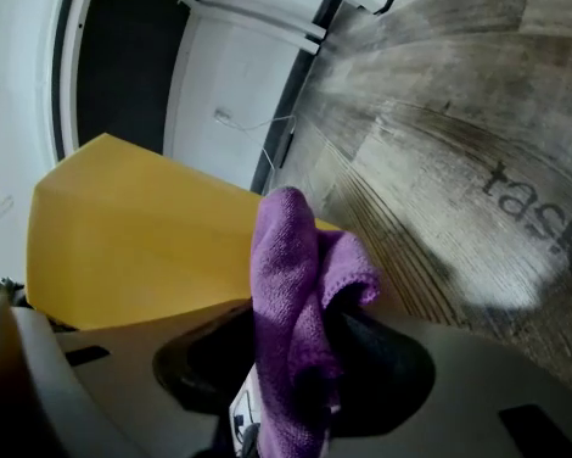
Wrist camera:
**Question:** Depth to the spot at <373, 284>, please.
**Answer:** Roughly 8.2 centimetres

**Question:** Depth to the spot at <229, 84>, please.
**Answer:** Roughly 83.1 centimetres

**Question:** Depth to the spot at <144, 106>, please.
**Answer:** Roughly 62.9 centimetres

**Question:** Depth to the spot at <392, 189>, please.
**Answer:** Roughly 16.6 centimetres

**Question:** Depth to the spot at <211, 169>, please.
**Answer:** Roughly 116.3 centimetres

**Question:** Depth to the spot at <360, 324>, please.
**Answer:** Roughly 7.2 centimetres

